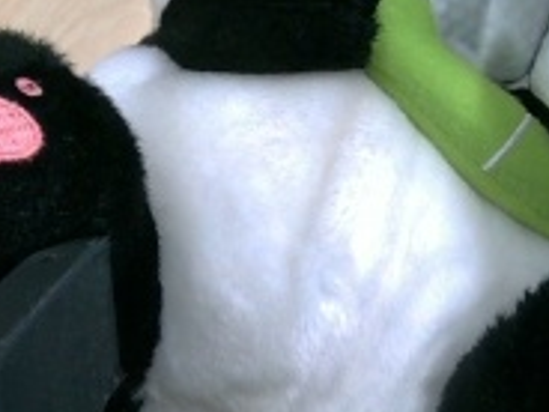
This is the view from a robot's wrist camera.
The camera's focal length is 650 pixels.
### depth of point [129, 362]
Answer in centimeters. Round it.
It's about 10 cm away.

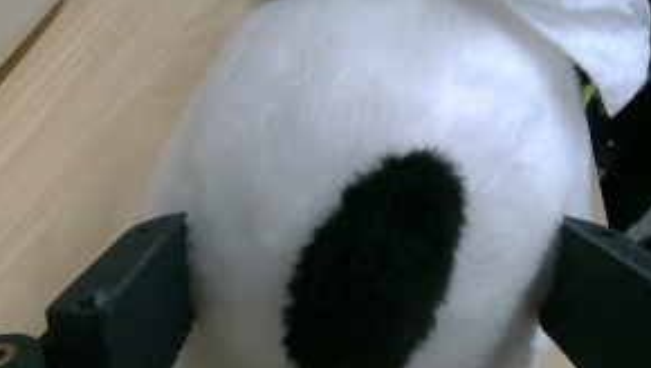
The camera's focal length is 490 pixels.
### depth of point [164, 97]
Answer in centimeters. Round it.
It's about 25 cm away.

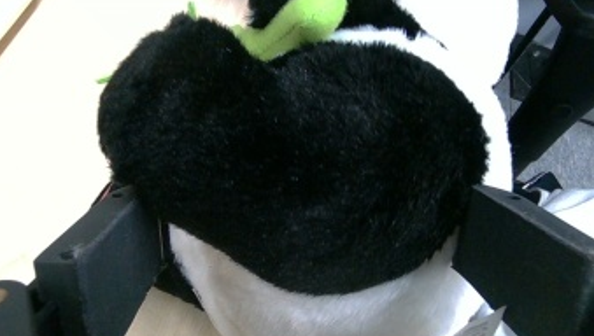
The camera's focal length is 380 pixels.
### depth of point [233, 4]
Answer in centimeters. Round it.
It's about 29 cm away.

